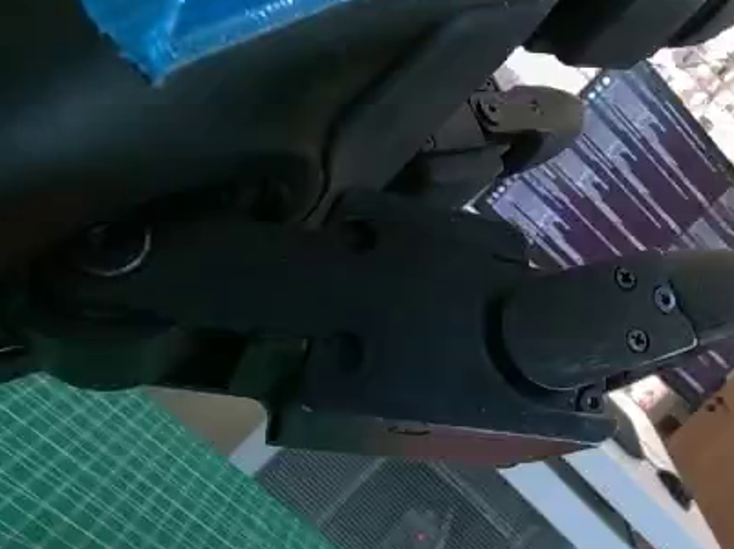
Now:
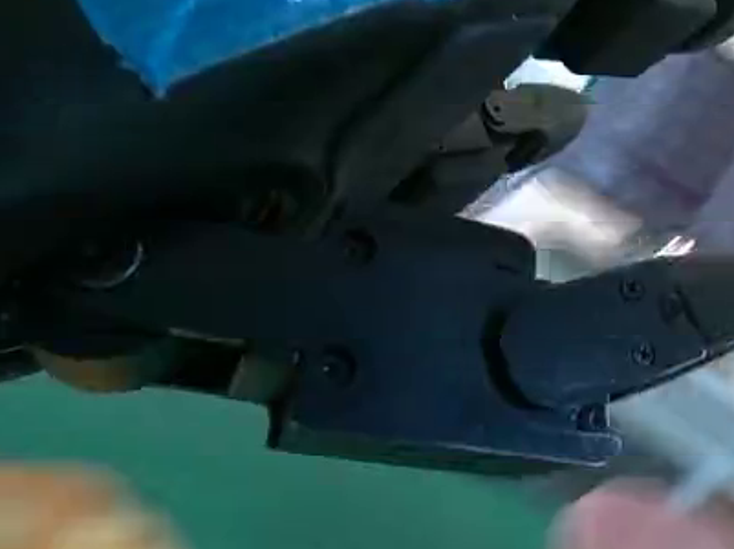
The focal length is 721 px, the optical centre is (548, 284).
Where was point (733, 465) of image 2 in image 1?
out of view
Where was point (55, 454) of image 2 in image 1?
out of view
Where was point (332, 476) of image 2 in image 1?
[87, 466]
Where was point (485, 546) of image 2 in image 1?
out of view
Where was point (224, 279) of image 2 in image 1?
on the gripper
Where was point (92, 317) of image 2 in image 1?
on the gripper
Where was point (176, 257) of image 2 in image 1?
on the gripper
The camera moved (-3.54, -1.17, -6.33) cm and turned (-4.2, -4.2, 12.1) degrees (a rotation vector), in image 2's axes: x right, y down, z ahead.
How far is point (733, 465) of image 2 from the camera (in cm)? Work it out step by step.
In image 1: out of view, so can't triangulate
Depth ≈ 111.4 cm
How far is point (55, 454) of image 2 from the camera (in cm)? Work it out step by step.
In image 1: out of view, so can't triangulate
Depth ≈ 26.9 cm
